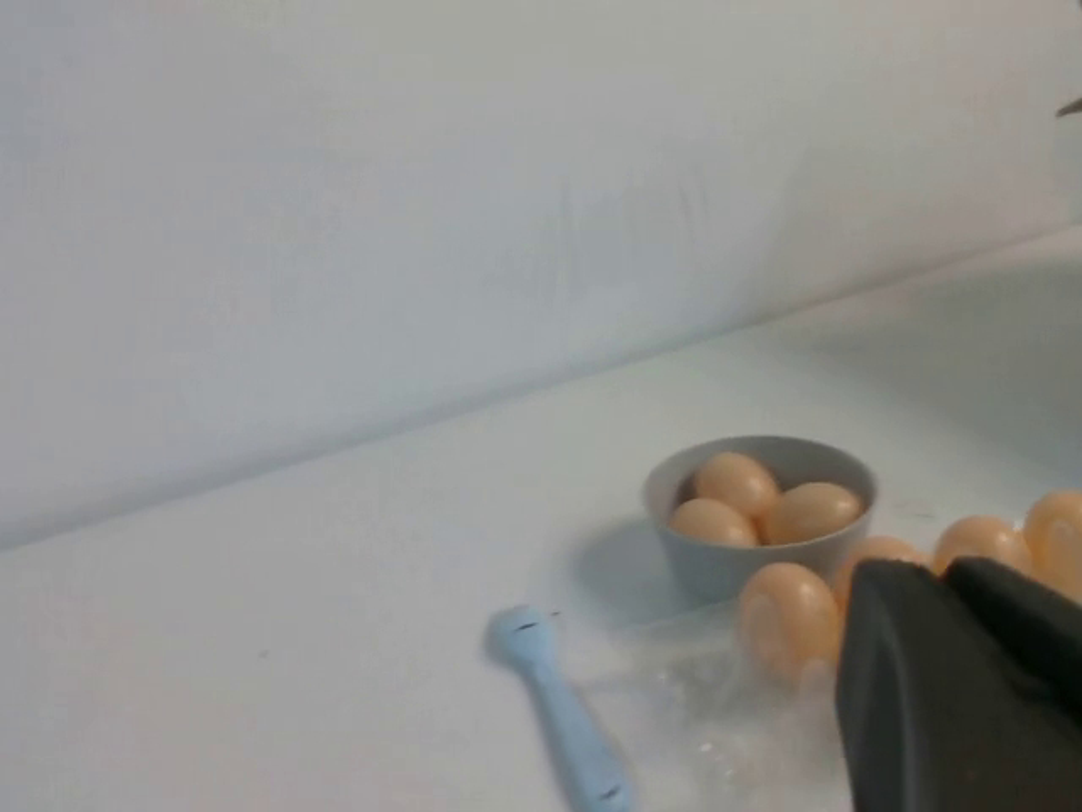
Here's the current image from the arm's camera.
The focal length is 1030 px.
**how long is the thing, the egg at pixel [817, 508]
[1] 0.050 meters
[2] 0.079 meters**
[1] 0.050 meters

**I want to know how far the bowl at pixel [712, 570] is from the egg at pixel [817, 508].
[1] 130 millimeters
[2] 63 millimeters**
[2] 63 millimeters

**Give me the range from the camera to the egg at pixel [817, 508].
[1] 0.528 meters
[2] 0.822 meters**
[1] 0.528 meters

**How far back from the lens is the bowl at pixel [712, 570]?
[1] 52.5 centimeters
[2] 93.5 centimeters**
[1] 52.5 centimeters

